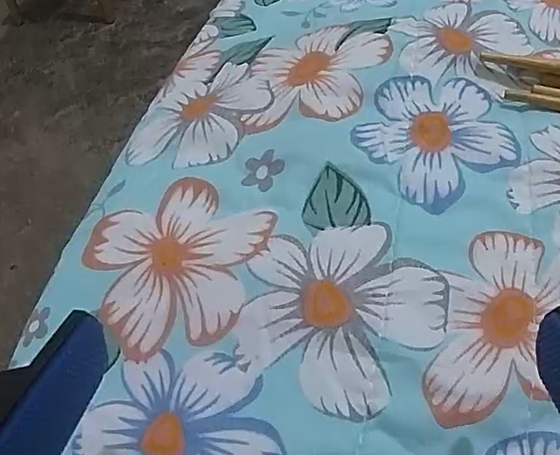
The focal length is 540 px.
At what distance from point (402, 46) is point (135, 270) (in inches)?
6.04

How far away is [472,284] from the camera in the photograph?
0.172 metres

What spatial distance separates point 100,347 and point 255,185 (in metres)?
0.112

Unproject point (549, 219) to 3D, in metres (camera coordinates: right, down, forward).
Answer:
(0.099, -0.001, 0.182)

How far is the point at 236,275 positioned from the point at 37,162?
0.930 metres

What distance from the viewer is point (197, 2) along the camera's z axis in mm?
1241

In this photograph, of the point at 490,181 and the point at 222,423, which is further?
the point at 490,181

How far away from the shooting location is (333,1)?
0.938ft

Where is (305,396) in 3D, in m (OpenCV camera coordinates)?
(0.007, 0.053, 0.161)

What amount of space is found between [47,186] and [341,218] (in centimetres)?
87.6

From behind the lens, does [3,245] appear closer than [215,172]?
No

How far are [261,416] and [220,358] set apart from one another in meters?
0.024

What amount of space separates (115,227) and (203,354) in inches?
2.86

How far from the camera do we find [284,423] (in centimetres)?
15.8

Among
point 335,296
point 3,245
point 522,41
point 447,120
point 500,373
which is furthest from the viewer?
point 3,245

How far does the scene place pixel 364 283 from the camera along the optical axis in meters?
0.178

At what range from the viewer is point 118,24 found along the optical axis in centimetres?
123.9

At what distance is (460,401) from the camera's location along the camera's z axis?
152 millimetres

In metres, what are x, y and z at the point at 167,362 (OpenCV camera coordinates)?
(-0.038, 0.046, 0.175)

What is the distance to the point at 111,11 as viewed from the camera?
1.247m

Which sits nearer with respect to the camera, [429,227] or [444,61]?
[429,227]

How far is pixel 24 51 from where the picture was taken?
1237 mm

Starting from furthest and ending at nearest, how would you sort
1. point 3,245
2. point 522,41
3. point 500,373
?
1. point 3,245
2. point 522,41
3. point 500,373
